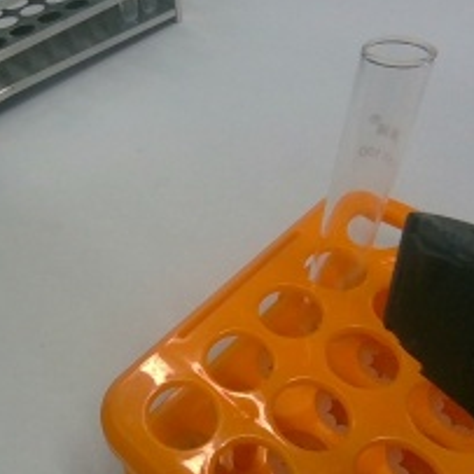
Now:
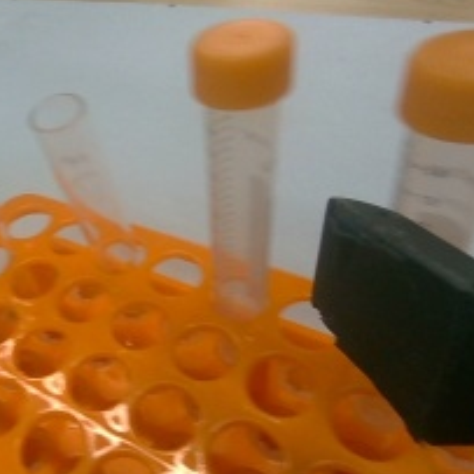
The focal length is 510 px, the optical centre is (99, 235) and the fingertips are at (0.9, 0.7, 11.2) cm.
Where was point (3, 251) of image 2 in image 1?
[341, 256]
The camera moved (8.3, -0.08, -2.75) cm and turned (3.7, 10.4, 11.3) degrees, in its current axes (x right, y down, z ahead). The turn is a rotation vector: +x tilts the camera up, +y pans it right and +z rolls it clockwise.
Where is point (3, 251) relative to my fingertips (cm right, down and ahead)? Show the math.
Same point in image 1: (341, 256)
Lens distortion: small
Corrected for the turn = (341, 256) rotated by (-3.7, -10.4, -11.3) degrees = (239, 250)
Parallax in x = 239 - 3 = 236 px
Pixels from centre = 239 - 99 = 140 px
Depth = (focal length * move right - pixels from centre * move ahead) / parallax = (510 * 8.3 - 140 * (-2.75)) / 236 = (4233 - (-385)) / 236 = 4618 / 236 = 19.6 cm
Right of the camera = (x - centre x) * depth / focal length = (3 - 99) * 19.6 / 510 = -3.7 cm
Down from the camera = (y - centre y) * depth / focal length = (251 - 235) * 19.6 / 510 = 0.6 cm
Offset = (right, down, depth) - fingertips = (-3.7, 0.6, 19.6) - (0.9, 0.7, 11.2) = (-4.6, -0.1, 8.4) cm
If I closed now, would that point be between the fingertips? no
